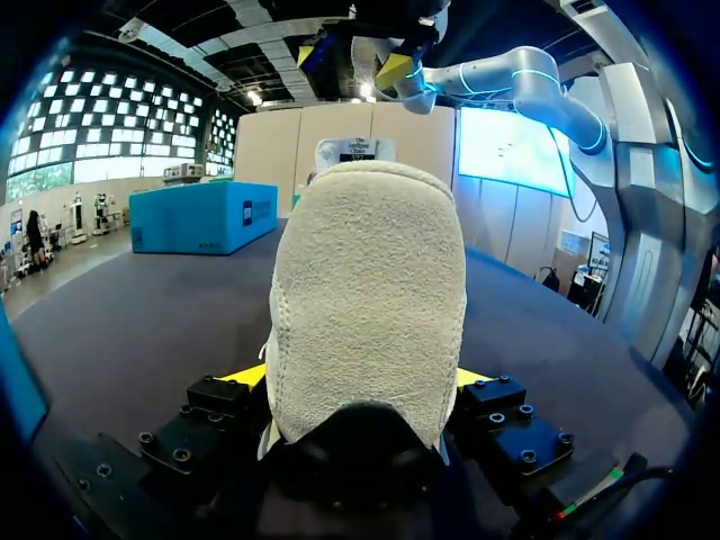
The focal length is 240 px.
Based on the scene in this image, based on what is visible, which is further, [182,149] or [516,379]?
[182,149]

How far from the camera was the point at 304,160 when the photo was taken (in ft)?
7.39

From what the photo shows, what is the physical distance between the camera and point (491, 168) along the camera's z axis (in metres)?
1.61

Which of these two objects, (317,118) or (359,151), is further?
(317,118)

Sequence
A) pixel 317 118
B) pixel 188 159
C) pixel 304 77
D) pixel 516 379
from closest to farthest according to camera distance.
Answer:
pixel 516 379
pixel 317 118
pixel 304 77
pixel 188 159

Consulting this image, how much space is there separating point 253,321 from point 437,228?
0.19 meters

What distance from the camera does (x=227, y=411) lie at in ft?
0.21

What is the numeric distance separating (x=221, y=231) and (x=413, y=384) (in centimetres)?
43.6

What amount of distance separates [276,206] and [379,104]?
1956mm

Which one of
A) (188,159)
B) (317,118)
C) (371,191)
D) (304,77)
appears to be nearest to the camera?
(371,191)

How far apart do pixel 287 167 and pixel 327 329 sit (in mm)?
2638

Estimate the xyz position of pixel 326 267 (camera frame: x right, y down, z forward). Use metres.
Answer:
(-0.010, -0.003, 0.077)

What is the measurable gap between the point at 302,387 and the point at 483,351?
176 millimetres

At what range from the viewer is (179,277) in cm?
28.5

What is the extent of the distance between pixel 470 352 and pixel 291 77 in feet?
18.77

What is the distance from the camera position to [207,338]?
0.562 ft

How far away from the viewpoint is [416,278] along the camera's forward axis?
0.08m

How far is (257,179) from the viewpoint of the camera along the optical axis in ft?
7.86

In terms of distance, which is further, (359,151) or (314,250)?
(359,151)

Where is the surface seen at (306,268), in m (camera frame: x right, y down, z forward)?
(-0.017, -0.002, 0.077)

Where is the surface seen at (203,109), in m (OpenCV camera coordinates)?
(-3.918, -4.209, 3.944)

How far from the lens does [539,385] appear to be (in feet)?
0.45

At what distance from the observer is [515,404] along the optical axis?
0.222 ft
